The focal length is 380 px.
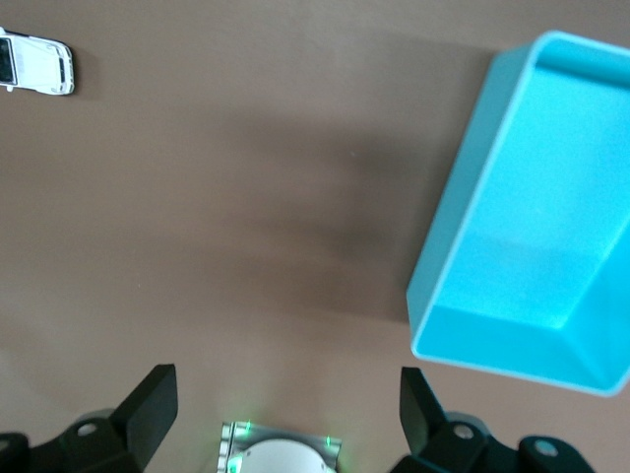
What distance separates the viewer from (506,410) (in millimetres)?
578

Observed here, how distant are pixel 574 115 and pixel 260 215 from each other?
35.8cm

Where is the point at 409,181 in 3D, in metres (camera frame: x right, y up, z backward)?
(0.106, 0.064, -0.435)

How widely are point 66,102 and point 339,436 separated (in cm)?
60.0

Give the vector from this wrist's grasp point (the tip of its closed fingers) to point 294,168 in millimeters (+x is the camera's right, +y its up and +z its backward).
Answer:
(-15, 138, -270)

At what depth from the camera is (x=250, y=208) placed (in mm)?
457

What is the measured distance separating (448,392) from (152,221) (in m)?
0.48

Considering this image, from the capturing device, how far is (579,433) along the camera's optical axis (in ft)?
1.94

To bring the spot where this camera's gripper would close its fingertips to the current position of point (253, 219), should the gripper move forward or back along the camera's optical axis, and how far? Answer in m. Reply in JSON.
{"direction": "forward", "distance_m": 0.298}

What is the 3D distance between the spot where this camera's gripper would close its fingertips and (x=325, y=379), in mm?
431

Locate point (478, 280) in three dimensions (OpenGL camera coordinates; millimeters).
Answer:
(206, -54, -484)

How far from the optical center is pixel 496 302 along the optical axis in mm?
495

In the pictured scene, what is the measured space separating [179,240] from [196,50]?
0.726 ft

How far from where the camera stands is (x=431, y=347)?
0.42 metres

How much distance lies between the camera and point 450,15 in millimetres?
364

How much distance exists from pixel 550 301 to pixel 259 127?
1.395 ft

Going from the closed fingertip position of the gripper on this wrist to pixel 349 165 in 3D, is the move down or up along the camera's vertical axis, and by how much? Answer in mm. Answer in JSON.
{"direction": "up", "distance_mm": 142}

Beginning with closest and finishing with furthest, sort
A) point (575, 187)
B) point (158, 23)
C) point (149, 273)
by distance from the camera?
point (158, 23), point (575, 187), point (149, 273)

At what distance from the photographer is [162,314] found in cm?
52.9

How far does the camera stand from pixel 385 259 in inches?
18.80

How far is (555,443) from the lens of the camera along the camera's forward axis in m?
0.10

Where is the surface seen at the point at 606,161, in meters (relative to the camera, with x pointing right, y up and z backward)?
(0.317, 0.084, -0.413)

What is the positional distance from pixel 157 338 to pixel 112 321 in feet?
0.22

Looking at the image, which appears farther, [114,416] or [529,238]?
[529,238]

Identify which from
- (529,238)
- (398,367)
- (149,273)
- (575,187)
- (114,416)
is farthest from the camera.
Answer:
(398,367)

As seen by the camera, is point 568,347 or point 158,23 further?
point 568,347

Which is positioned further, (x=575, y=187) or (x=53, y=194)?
(x=53, y=194)
